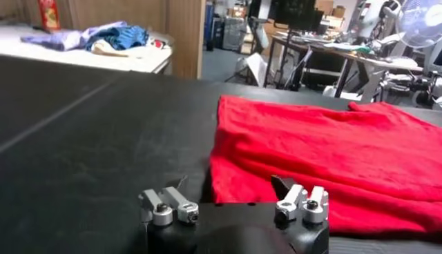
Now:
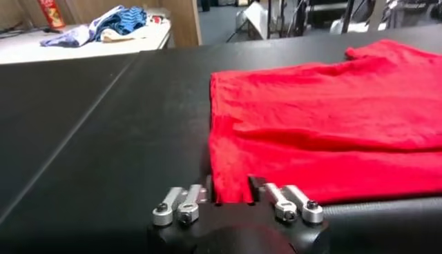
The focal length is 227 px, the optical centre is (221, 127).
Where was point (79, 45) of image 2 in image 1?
[64, 49]
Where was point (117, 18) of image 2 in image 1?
[116, 32]
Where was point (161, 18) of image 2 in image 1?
[163, 44]
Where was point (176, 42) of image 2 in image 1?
[174, 70]
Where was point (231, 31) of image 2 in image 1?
[229, 73]
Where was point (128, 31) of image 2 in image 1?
[124, 47]
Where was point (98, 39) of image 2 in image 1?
[88, 48]
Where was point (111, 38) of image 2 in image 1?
[103, 51]
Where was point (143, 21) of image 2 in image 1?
[143, 42]
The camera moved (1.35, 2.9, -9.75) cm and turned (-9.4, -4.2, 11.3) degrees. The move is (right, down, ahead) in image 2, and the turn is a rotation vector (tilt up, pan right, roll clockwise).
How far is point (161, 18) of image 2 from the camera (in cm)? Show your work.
In image 1: (163, 44)
Lens distortion: small
Without the rotation = (163, 44) rotated by (9.4, 4.2, -11.3) degrees = (157, 14)
Shift in x = 157 - 161 = -4 px, too small to triangulate
Estimated depth ≈ 101.8 cm
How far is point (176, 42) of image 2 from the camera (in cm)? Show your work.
In image 1: (174, 70)
Lens distortion: small
Without the rotation = (174, 70) rotated by (9.4, 4.2, -11.3) degrees = (175, 39)
Shift in y = 39 - 42 = -3 px, too small to triangulate
Estimated depth ≈ 122.8 cm
